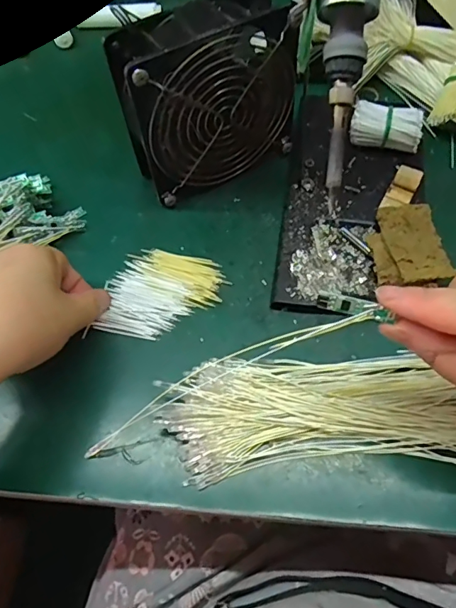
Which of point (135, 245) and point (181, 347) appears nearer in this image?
point (181, 347)

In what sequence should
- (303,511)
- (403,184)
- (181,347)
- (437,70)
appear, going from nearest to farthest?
(303,511) → (181,347) → (403,184) → (437,70)

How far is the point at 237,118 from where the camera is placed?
332 mm

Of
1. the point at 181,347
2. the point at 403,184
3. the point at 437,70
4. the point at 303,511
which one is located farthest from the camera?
the point at 437,70

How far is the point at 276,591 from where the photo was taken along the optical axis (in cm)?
33.8

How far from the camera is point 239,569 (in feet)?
1.23

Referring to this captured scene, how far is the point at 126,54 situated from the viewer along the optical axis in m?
0.29

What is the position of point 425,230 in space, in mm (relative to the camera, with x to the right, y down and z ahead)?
(136, -50, 321)

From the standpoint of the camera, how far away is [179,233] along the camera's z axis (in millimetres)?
355

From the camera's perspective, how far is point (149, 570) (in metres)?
0.39

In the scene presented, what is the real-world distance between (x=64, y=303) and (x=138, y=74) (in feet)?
0.45

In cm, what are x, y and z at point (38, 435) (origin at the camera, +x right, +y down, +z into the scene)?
(-11.7, 8.1, 29.8)

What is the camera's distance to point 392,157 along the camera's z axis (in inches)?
14.35

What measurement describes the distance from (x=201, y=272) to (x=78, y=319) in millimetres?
94

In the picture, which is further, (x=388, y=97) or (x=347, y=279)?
(x=388, y=97)

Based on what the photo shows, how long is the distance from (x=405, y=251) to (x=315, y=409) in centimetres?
12.1

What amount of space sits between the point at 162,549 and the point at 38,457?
159 millimetres

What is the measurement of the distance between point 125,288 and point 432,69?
318mm

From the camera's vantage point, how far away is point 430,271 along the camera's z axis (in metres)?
0.30

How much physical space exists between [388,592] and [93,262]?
30.5 cm

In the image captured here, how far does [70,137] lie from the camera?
418mm

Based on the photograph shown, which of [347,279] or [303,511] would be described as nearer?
[303,511]

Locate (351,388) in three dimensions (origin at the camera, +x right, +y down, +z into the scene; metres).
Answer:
(0.074, 0.050, 0.284)
